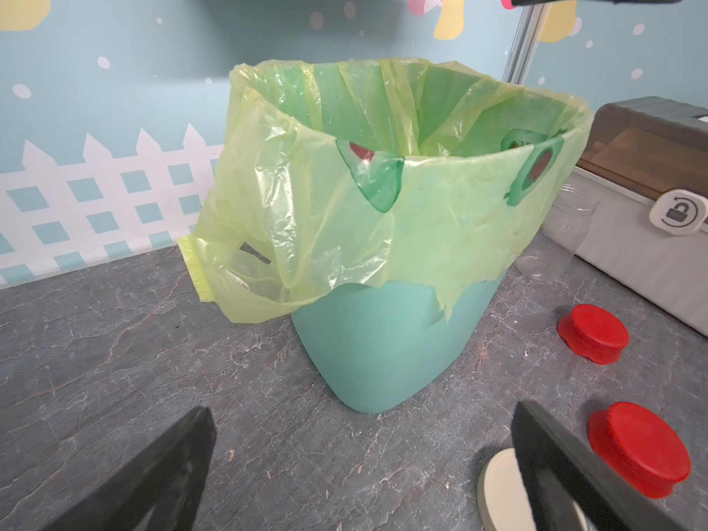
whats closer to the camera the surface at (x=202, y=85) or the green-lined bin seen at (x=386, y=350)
green-lined bin seen at (x=386, y=350)
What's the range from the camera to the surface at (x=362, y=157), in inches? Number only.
4.7
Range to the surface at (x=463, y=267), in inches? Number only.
6.8
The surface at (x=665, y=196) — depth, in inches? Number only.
14.6
